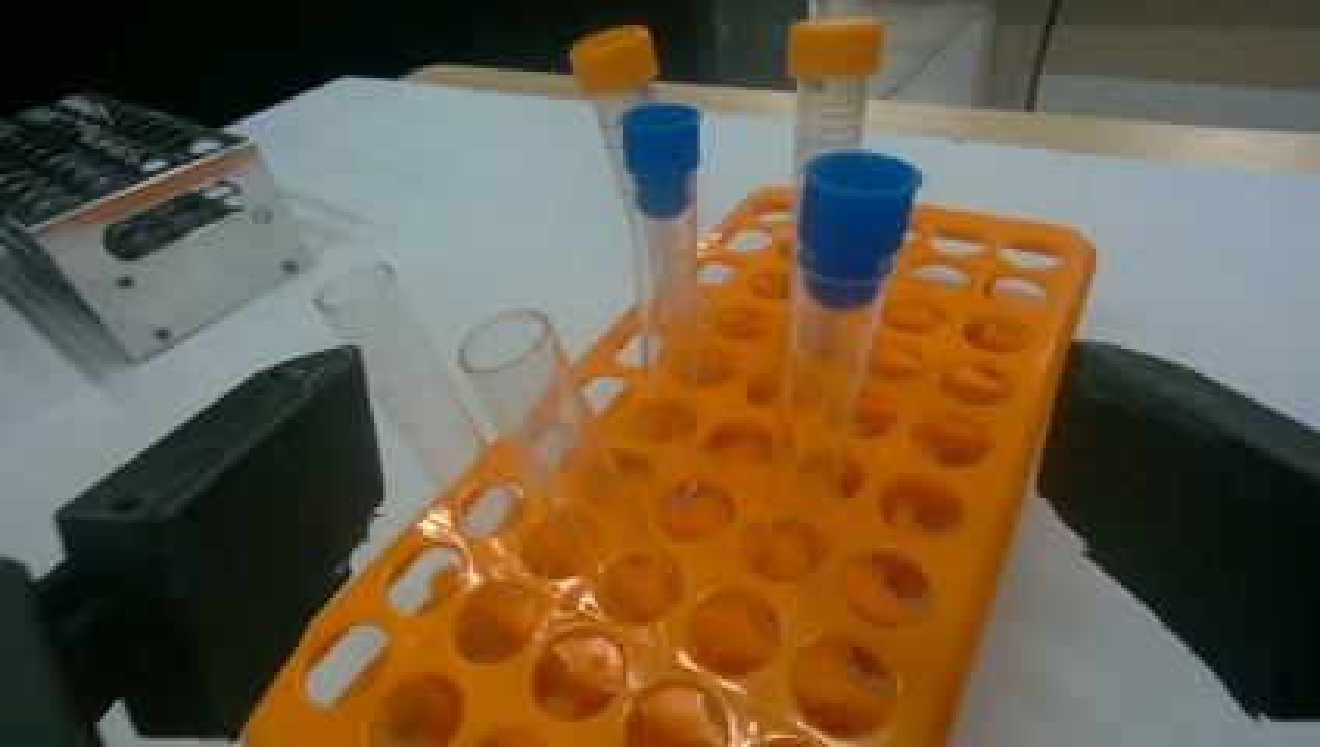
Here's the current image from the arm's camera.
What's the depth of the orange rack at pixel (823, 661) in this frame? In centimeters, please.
It's about 12.7 centimeters away.
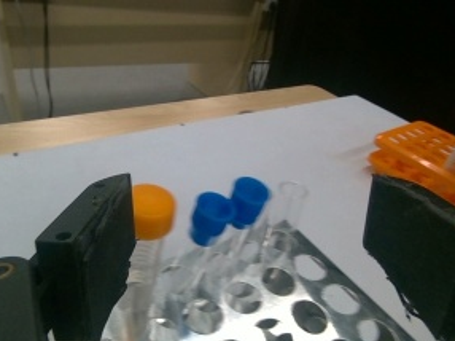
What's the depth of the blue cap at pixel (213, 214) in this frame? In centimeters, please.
It's about 13.7 centimeters away.
